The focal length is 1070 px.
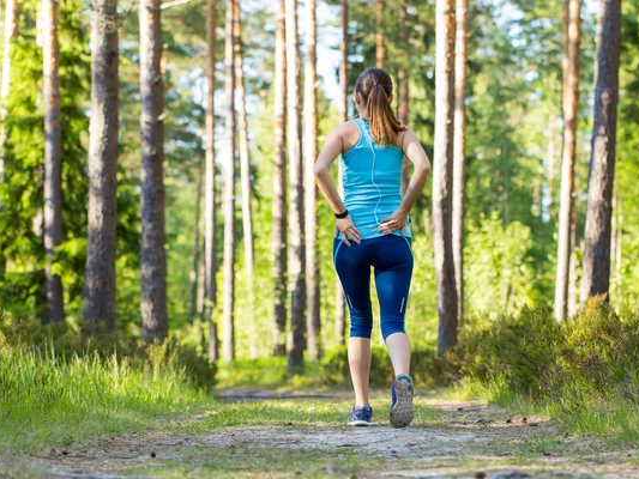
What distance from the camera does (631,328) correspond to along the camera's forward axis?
8274 mm

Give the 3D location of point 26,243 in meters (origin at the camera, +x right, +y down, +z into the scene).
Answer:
(-6.04, 0.09, 22.11)

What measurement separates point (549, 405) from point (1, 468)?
460cm

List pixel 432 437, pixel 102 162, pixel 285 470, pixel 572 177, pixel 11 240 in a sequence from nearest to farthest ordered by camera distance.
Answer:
1. pixel 285 470
2. pixel 432 437
3. pixel 102 162
4. pixel 11 240
5. pixel 572 177

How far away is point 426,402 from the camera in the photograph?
12610 millimetres

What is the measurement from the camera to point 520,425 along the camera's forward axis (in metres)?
8.17

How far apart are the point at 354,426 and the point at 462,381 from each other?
618 cm

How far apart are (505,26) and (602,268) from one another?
31.3 metres

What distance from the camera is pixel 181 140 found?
4339 cm

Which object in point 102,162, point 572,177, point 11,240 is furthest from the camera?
point 572,177

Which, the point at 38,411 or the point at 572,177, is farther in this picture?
the point at 572,177

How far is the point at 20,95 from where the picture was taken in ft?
74.9

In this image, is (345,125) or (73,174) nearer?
(345,125)

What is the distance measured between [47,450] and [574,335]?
4527 mm

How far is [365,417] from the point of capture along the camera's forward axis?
7910 millimetres

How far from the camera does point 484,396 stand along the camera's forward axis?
11766 millimetres

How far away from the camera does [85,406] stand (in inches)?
345

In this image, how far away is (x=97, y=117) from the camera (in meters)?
16.1

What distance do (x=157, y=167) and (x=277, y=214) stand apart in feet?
41.8

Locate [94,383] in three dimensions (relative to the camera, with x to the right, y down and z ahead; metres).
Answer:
(-2.08, 1.33, 9.88)

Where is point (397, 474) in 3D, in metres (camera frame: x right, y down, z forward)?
(0.37, 1.13, 5.10)

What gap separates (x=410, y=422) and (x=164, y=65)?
36.5m
